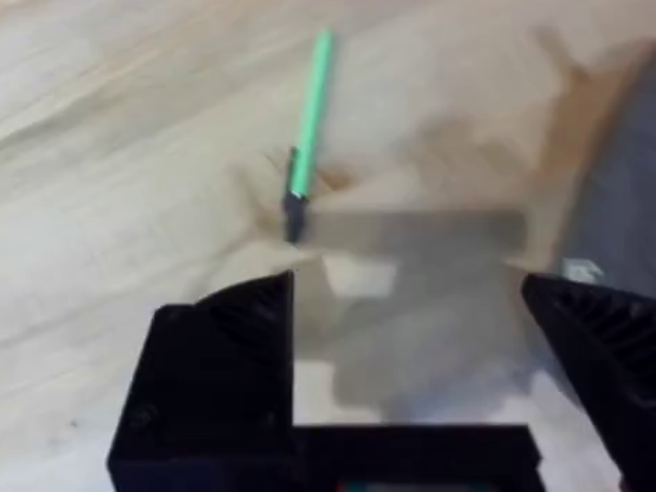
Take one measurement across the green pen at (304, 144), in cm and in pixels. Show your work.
Physical span ≈ 14.5 cm
Edge pixels: (290, 241), (323, 29)
Apparent span = sqrt((323 - 290)^2 + (241 - 29)^2) = 215 px
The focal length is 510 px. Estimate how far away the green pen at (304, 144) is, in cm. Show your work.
Depth = focal length * physical span / apparent span = 510 * 14.5 / 215 = 34.4 cm
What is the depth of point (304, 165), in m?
0.339
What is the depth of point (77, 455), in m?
0.358
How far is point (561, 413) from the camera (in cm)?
32.0
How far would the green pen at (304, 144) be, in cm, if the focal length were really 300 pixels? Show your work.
Depth = focal length * physical span / apparent span = 300 * 14.5 / 215 = 20.2 cm
